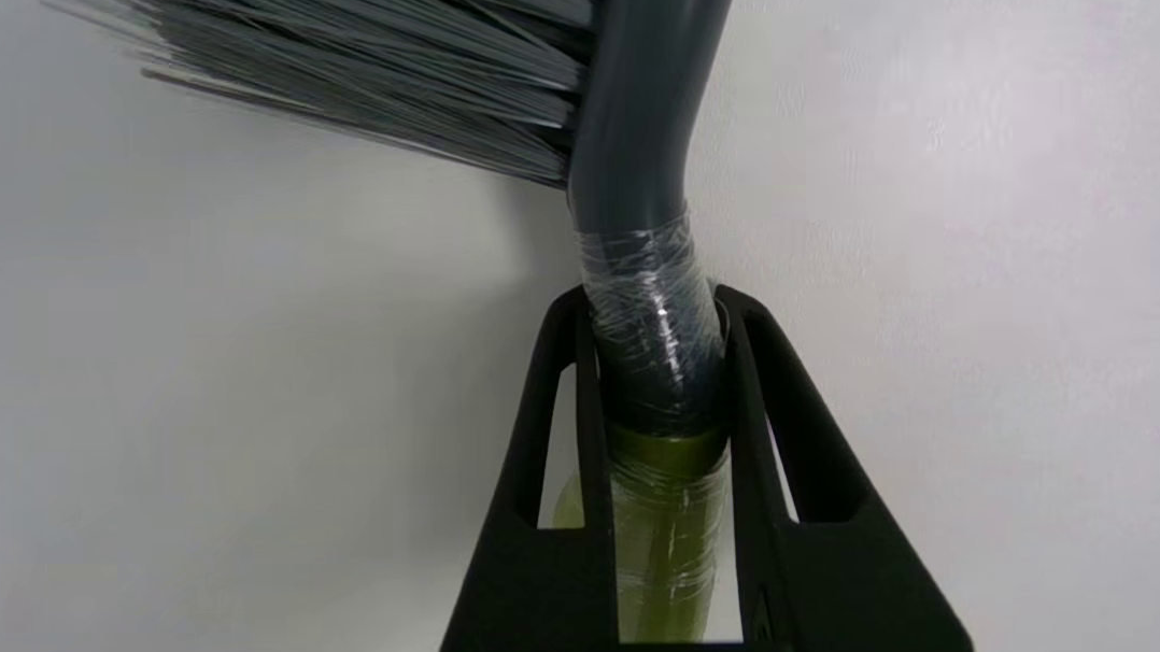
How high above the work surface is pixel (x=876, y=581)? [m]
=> Its height is 0.067 meters.
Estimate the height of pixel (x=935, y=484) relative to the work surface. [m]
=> It's 0.000 meters up.
